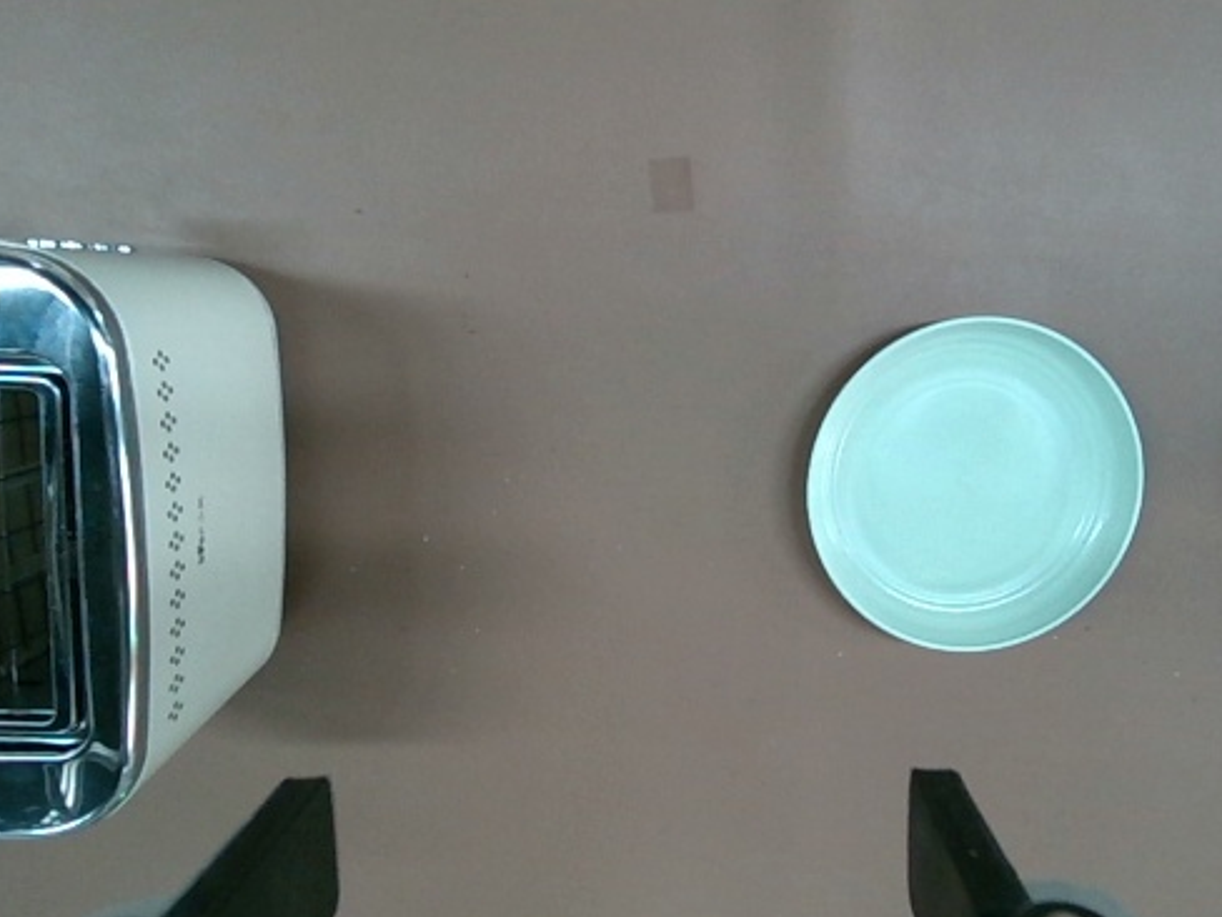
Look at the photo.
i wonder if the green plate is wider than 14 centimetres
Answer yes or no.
Yes
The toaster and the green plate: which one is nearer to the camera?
toaster
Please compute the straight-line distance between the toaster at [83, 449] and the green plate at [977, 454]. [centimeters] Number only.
45.4
